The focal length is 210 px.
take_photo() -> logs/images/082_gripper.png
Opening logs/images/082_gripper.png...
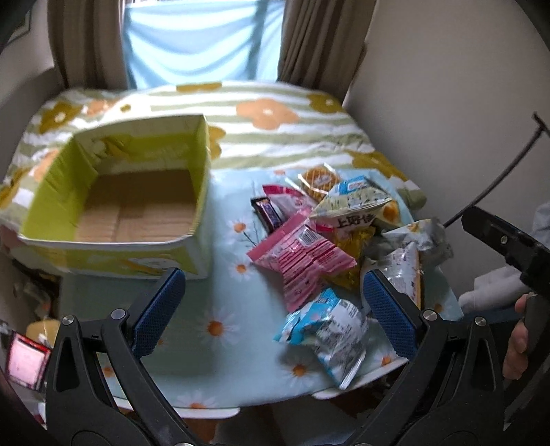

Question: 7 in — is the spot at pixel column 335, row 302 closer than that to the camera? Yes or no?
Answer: no

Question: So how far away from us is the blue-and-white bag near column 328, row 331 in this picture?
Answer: Relative to the camera, the blue-and-white bag near column 328, row 331 sits at a depth of 8.4 in.

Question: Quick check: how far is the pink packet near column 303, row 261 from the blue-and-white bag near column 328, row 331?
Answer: As the crow flies, the pink packet near column 303, row 261 to the blue-and-white bag near column 328, row 331 is 3.8 in.

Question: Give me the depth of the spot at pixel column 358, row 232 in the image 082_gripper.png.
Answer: As far as I can tell, the spot at pixel column 358, row 232 in the image 082_gripper.png is 12.9 in from the camera.

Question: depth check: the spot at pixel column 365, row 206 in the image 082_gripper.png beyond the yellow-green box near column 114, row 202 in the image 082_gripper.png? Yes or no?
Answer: no

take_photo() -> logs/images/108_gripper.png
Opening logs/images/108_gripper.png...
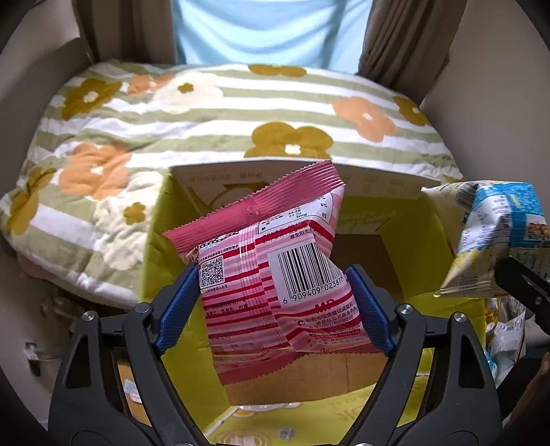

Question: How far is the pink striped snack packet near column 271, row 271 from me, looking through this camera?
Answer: Relative to the camera, the pink striped snack packet near column 271, row 271 sits at a depth of 3.4 in.

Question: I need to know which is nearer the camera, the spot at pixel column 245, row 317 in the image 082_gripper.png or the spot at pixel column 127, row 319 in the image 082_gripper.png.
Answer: From the camera's viewpoint, the closer of the spot at pixel column 245, row 317 in the image 082_gripper.png and the spot at pixel column 127, row 319 in the image 082_gripper.png is the spot at pixel column 127, row 319 in the image 082_gripper.png.

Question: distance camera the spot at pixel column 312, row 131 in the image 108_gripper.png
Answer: The camera is separated from the spot at pixel column 312, row 131 in the image 108_gripper.png by 26.0 in.

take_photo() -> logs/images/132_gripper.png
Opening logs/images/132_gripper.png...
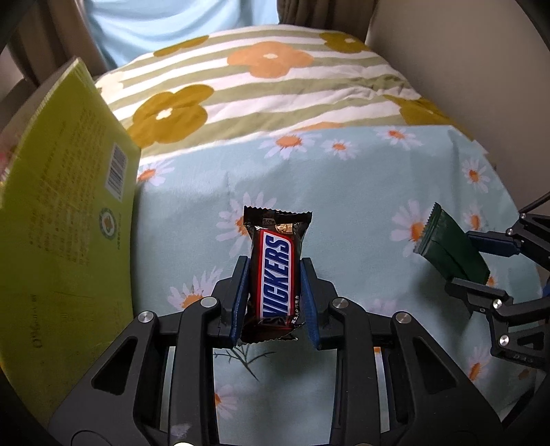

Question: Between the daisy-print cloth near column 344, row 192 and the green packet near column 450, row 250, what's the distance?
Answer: Measured point to point, the daisy-print cloth near column 344, row 192 and the green packet near column 450, row 250 are 4.0 in apart.

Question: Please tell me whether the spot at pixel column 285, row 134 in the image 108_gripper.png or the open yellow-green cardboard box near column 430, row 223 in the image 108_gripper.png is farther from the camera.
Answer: Comparing the spot at pixel column 285, row 134 in the image 108_gripper.png with the open yellow-green cardboard box near column 430, row 223 in the image 108_gripper.png, the object at greater depth is the spot at pixel column 285, row 134 in the image 108_gripper.png.

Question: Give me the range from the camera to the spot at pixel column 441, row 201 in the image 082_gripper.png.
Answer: The spot at pixel column 441, row 201 in the image 082_gripper.png is at a depth of 26.8 in.

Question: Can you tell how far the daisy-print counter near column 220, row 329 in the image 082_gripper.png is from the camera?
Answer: The distance between the lens and the daisy-print counter near column 220, row 329 in the image 082_gripper.png is 9.9 in.

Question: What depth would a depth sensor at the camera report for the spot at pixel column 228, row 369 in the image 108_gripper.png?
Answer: The camera is separated from the spot at pixel column 228, row 369 in the image 108_gripper.png by 3.6 in.

